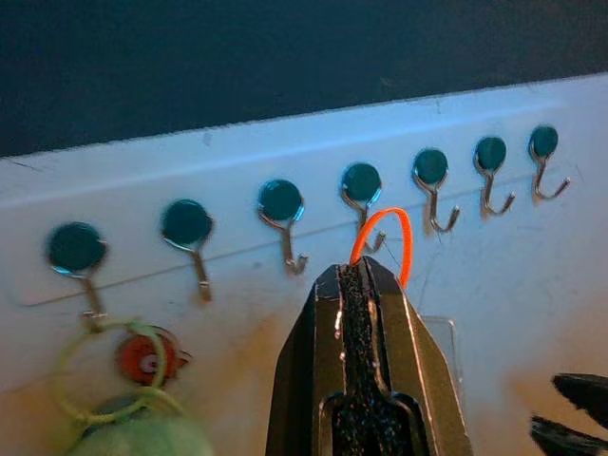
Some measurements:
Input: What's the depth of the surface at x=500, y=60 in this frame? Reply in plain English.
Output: It's roughly 19.4 cm from the lens.
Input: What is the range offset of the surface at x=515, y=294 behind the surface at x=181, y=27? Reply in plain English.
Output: Close to 9.5 cm.
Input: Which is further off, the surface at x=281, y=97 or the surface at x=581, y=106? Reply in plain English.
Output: Looks like the surface at x=581, y=106.
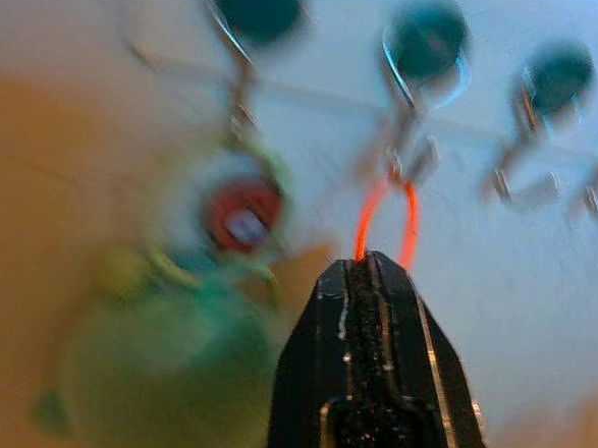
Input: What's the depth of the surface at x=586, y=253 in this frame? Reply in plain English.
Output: It's roughly 16.6 cm from the lens.
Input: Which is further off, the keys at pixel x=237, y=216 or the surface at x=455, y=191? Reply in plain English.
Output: Looks like the surface at x=455, y=191.
